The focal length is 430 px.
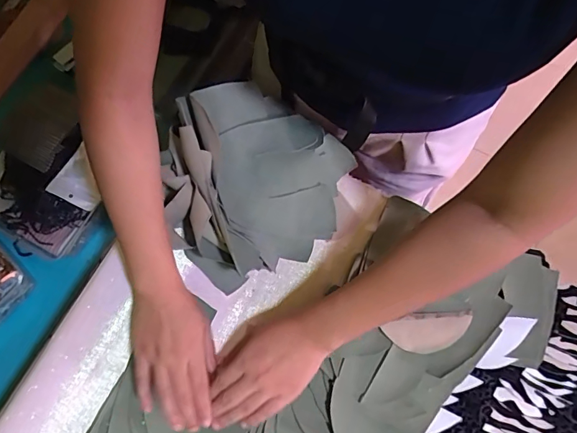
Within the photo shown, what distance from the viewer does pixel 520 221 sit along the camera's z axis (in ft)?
1.051

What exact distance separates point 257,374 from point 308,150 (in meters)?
0.270

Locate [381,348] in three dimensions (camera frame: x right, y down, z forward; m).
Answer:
(0.100, 0.144, 0.487)

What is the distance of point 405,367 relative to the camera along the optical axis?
0.484m

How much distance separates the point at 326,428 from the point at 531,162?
0.327 meters

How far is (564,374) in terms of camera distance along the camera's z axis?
1.625 feet

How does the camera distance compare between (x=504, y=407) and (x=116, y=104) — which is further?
(x=504, y=407)

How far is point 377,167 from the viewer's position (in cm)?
70.5

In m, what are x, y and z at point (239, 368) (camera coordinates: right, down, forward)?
(-0.050, 0.151, 0.428)

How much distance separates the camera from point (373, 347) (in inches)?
19.21

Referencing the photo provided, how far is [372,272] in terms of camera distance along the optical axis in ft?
1.342

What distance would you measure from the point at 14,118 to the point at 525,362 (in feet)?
2.404

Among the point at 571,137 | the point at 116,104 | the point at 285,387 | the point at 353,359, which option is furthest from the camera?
the point at 353,359

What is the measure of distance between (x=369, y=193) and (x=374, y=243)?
0.066 m

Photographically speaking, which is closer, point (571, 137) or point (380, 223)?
point (571, 137)

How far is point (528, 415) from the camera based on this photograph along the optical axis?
1.617ft

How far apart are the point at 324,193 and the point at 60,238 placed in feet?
1.210

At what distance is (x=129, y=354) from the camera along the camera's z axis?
474mm

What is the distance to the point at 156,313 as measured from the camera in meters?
0.425

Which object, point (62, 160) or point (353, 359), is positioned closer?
point (353, 359)

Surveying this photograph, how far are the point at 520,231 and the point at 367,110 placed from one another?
0.208 metres

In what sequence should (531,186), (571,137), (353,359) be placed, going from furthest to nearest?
(353,359) → (531,186) → (571,137)

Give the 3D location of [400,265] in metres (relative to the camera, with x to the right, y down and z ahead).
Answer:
(0.095, 0.043, 0.387)
